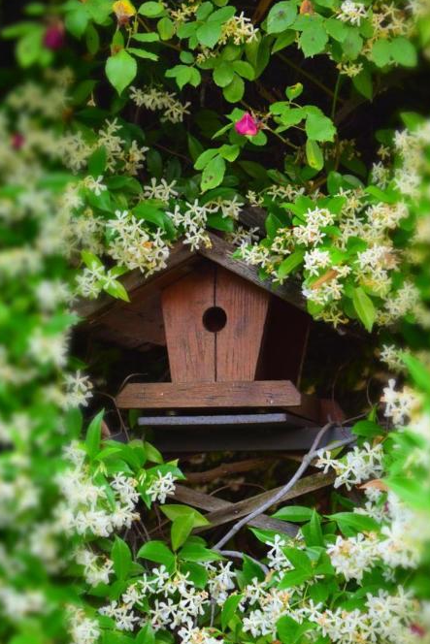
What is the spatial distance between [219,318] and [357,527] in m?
0.60

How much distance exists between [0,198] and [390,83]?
164 cm

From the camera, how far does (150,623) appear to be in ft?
7.41

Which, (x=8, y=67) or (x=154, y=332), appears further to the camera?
(x=154, y=332)

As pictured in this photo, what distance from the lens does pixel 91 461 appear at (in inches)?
83.1

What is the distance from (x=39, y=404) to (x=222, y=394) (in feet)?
4.08

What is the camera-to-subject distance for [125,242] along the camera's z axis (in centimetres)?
220

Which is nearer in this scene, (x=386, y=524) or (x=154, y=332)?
(x=386, y=524)

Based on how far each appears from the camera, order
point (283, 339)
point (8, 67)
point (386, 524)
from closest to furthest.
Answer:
point (8, 67) < point (386, 524) < point (283, 339)

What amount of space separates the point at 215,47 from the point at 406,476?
116 centimetres

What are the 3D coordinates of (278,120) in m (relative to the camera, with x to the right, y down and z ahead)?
(0.14, -0.45, 2.27)

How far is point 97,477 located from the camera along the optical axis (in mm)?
2100

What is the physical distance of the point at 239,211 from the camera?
2.34m

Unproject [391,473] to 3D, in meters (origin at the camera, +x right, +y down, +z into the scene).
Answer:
(0.32, 0.28, 1.84)

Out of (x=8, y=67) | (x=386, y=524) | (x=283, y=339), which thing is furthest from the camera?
(x=283, y=339)

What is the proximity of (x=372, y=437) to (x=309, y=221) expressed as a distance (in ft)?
1.63

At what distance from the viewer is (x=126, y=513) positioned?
214cm

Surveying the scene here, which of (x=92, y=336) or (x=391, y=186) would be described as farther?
(x=92, y=336)

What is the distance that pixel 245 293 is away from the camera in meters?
2.24

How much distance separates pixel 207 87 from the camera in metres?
2.66

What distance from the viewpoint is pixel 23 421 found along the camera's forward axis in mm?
932

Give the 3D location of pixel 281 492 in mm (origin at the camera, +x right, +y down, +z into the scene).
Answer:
(155, 394, 2346)

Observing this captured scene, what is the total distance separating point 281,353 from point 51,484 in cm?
149
